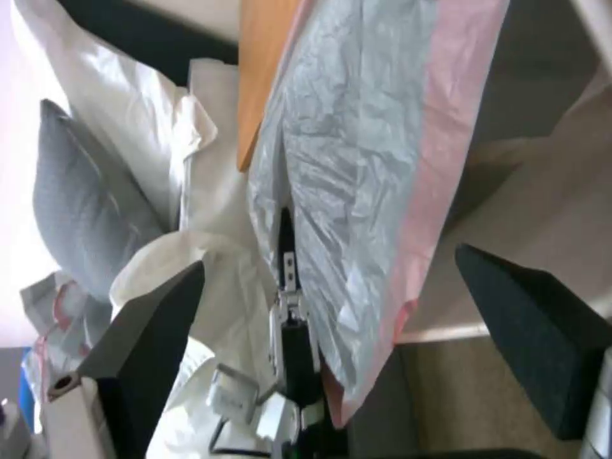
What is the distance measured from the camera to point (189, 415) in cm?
46.4

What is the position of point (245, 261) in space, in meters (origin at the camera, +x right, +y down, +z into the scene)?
(-0.105, 0.039, 0.525)

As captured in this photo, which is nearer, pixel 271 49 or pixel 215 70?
pixel 271 49

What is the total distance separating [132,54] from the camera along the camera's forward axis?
2.253 feet

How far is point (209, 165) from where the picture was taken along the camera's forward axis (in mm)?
638

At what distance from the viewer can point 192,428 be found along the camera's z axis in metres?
0.461

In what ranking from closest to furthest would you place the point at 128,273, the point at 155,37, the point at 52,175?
the point at 128,273, the point at 52,175, the point at 155,37

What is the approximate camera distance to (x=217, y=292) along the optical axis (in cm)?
49.2

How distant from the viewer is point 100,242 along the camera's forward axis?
60.7cm

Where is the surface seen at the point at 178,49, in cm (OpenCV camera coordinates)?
(-30.2, -31.7, 72.3)

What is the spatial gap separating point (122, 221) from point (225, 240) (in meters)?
0.267

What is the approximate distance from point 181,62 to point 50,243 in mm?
411

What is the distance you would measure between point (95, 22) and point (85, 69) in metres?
0.084

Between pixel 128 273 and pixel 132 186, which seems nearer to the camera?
pixel 128 273

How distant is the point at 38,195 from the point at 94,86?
0.204 meters

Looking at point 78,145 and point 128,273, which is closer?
point 128,273

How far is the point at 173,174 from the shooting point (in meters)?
0.673

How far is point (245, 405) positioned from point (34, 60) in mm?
685

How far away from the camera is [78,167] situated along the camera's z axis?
23.68 inches

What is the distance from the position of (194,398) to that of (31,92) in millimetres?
603

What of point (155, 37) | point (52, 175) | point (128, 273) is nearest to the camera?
point (128, 273)

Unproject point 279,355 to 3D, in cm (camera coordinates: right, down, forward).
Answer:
(-2.4, 8.3, 27.5)

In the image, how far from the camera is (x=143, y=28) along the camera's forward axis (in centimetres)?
68.4
